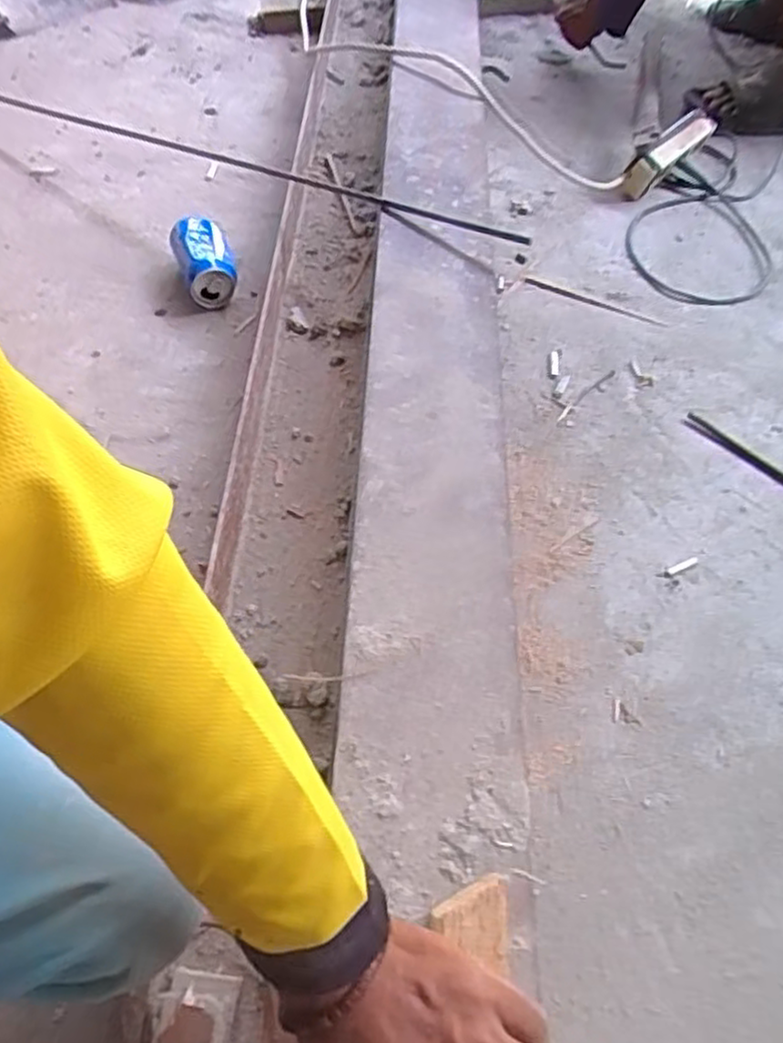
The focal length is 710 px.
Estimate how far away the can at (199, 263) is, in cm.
88.9
